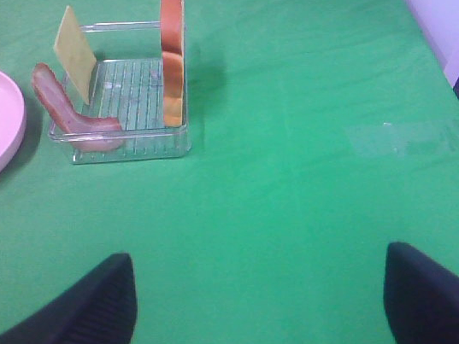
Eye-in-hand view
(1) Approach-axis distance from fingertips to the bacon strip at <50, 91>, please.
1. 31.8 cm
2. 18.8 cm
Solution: 1
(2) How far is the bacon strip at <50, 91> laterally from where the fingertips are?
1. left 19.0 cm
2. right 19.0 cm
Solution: 1
